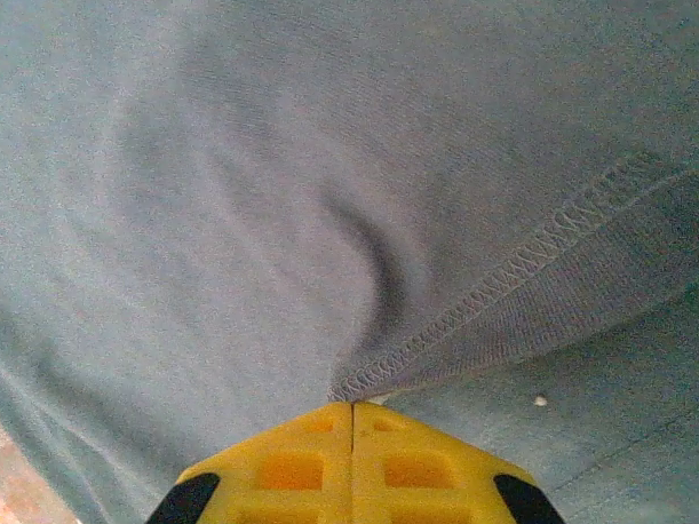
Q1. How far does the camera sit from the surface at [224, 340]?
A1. That's 0.152 m.

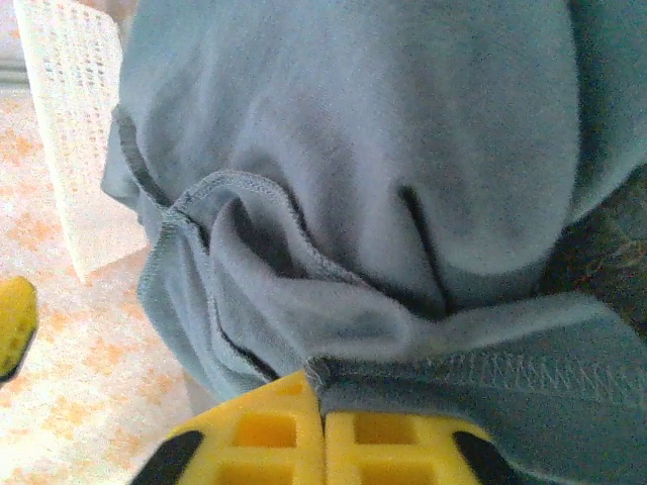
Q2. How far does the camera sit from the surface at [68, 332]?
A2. That's 0.598 m.

